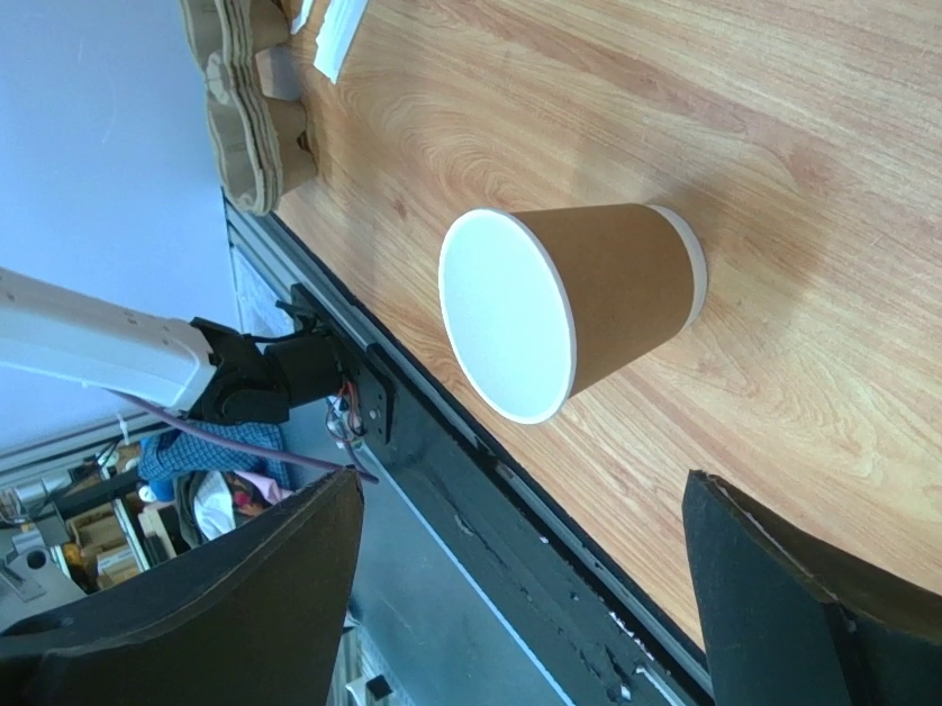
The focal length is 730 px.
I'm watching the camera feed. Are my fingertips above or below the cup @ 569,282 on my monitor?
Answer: Below
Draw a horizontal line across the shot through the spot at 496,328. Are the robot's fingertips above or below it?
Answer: Below
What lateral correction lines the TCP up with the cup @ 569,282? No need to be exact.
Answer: Right 17 mm
